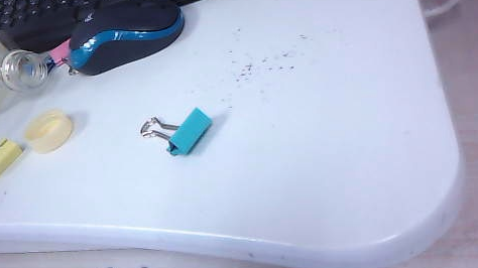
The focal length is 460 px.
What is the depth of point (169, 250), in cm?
22.3
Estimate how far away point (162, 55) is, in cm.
34.1
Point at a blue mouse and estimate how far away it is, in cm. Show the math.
Pixel: (121, 32)
Endpoints: (70, 51), (181, 11)
Apparent size = sqrt((181 - 70)^2 + (51 - 11)^2) = 118 px
Physical size ≈ 9.1 cm
Depth = focal length * physical size / apparent size = 460 * 9.1 / 118 = 35.5 cm
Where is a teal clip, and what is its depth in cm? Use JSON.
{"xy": [189, 133], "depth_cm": 24.5}
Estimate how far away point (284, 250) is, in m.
0.186
